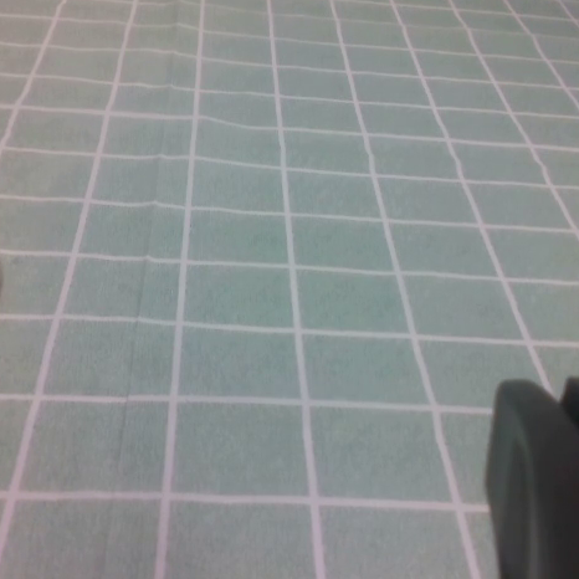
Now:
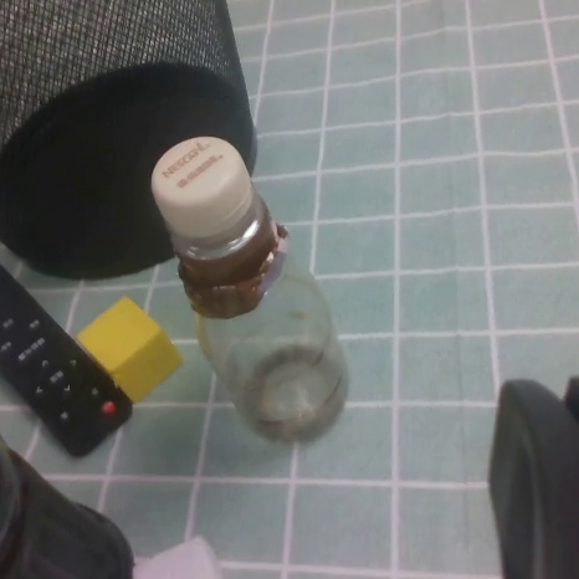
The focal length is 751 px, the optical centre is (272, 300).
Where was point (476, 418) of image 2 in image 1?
[151, 334]
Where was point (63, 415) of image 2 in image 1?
out of view
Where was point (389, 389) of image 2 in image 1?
[53, 303]
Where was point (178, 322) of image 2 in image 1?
out of view
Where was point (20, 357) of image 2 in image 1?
out of view
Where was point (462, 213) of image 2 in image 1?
[170, 161]
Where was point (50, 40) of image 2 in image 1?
out of view
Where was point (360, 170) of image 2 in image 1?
[66, 114]
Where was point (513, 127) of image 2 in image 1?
[231, 105]
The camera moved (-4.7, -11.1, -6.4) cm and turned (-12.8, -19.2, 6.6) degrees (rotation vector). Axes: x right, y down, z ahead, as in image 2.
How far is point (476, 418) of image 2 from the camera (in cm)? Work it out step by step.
Match in image 1: (151, 334)
Lens distortion: small
Without the rotation = (151, 334) rotated by (12.8, 19.2, -6.6) degrees = (401, 163)
Shift in y = 163 - 418 = -255 px
Pixels from centre = 163 - 300 = -137 px
Depth = (focal length * move down - pixels from centre * move ahead) / shift = (751 * (-11.1) - (-137) * (-6.4)) / (-255) = (-8336.1 - 876.8) / (-255) = -9212.9 / (-255) = 36.1 cm
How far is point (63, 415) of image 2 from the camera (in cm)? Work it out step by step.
Match in image 1: out of view, so can't triangulate
Depth ≈ 40.2 cm
